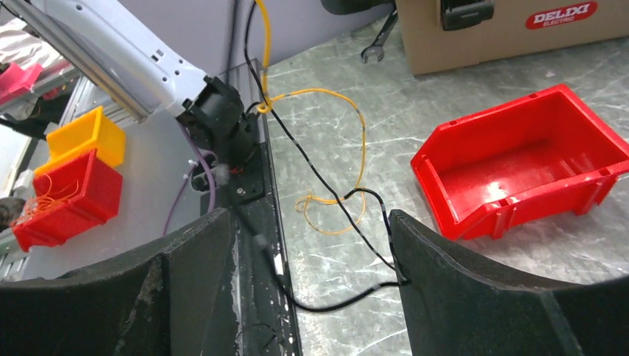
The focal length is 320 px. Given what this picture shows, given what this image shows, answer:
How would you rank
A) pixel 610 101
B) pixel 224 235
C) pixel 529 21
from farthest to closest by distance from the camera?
pixel 529 21, pixel 610 101, pixel 224 235

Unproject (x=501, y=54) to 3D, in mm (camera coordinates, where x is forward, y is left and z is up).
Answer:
(483, -275, 185)

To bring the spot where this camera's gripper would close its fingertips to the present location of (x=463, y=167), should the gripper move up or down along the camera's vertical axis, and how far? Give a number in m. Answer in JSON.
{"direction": "up", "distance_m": 0.031}

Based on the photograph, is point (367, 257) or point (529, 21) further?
point (529, 21)

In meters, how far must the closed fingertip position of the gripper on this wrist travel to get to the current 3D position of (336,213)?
0.296

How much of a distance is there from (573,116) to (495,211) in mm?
145

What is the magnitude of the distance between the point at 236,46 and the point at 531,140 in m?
0.605

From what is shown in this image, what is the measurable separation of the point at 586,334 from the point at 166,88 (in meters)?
0.459

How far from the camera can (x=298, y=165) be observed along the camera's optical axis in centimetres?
51.6

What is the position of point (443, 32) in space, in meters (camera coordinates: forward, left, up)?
(0.455, -0.176, 0.206)

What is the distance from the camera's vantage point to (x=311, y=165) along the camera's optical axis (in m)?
0.506

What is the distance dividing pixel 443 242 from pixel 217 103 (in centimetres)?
40.8

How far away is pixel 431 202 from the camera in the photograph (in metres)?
0.369

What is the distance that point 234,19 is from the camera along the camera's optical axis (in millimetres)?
672

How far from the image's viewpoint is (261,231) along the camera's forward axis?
0.464m

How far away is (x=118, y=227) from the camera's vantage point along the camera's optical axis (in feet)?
1.876

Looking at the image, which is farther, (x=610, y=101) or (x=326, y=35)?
(x=326, y=35)

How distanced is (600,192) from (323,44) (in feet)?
1.826

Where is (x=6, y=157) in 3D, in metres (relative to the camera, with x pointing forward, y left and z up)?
(1.282, 1.263, 0.076)

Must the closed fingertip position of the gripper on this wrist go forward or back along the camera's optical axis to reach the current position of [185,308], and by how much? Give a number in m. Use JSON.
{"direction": "back", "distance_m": 0.048}

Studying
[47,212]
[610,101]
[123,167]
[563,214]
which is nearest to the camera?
[563,214]

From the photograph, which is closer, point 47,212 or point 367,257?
point 367,257

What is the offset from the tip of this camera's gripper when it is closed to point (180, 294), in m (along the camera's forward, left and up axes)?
(-0.052, 0.037, -0.017)

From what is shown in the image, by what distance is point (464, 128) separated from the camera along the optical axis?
368 mm

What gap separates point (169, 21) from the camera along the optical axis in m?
0.647

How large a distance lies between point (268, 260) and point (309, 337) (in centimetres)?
11.5

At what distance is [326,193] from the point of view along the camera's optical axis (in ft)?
1.530
